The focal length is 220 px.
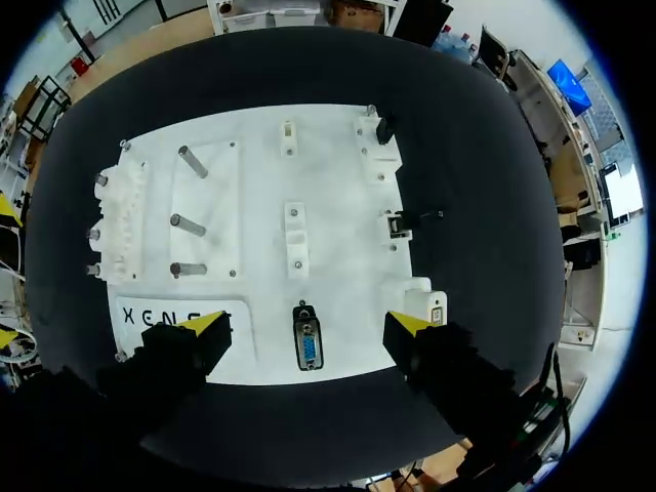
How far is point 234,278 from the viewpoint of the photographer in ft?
0.502

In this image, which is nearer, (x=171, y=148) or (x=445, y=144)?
(x=171, y=148)

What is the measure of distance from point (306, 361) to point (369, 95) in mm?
261

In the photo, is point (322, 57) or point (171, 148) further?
point (322, 57)

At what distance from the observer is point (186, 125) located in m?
0.173

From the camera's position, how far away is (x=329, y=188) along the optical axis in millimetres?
174

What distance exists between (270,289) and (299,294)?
0.023 metres

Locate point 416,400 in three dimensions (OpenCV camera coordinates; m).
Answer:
(0.102, 0.163, 0.158)

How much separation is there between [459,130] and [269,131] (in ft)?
0.779

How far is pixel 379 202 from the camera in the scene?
175 mm

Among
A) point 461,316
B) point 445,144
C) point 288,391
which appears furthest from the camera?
point 445,144

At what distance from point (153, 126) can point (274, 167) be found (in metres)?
0.174

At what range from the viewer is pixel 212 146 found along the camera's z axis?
16.7cm

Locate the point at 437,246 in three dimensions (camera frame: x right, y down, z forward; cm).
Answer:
(11.4, 0.6, 18.3)

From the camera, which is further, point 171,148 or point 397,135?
point 397,135

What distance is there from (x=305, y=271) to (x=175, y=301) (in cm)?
11.3

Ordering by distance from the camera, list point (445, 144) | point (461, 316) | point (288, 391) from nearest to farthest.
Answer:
1. point (288, 391)
2. point (461, 316)
3. point (445, 144)

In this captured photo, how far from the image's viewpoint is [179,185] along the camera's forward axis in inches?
6.31

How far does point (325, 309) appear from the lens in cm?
15.9

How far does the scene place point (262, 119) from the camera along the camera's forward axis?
180mm

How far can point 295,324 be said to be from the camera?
11.7 cm

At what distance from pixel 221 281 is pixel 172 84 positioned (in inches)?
10.76

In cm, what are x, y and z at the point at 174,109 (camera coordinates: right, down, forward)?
(-16.7, -15.5, 18.1)
